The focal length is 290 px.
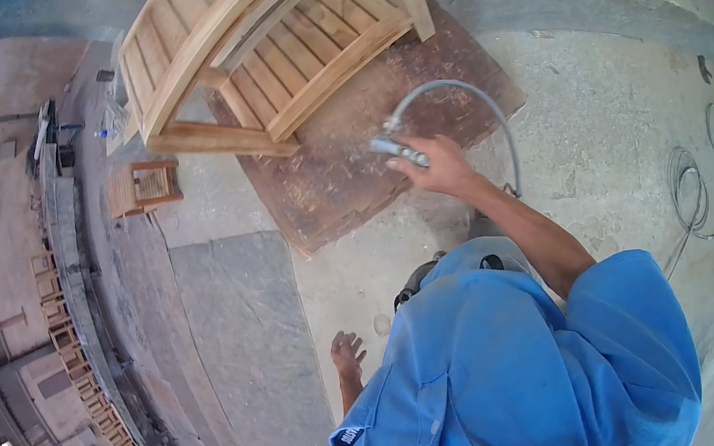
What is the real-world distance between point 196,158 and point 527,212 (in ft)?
6.506

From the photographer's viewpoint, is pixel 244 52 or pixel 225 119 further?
pixel 225 119

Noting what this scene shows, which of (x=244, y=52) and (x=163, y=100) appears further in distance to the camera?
(x=244, y=52)

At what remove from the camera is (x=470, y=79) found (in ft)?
1.862

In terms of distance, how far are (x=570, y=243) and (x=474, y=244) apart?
264 millimetres

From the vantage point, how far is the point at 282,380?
5.812 ft

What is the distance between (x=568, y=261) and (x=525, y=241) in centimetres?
6.8

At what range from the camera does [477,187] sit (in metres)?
0.383

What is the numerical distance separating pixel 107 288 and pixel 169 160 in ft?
8.672

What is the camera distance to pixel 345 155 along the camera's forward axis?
71.2 centimetres

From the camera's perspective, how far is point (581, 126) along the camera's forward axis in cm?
94.6

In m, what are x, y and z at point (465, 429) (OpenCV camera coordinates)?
(0.078, 0.143, 0.156)

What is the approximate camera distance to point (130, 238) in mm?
2353

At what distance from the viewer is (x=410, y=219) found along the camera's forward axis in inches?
52.07

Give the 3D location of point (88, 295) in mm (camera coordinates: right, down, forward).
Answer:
(-3649, 874, 2598)

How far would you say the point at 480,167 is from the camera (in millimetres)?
1172

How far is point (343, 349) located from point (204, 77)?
775 mm

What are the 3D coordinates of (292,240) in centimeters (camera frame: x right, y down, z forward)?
(-18.0, 4.7, 80.3)

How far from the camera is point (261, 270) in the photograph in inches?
66.04

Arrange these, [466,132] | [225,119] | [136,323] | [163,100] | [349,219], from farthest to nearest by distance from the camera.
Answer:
1. [136,323]
2. [225,119]
3. [349,219]
4. [466,132]
5. [163,100]

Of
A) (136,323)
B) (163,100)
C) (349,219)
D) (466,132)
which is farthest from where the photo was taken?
(136,323)

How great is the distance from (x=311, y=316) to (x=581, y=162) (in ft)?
5.327
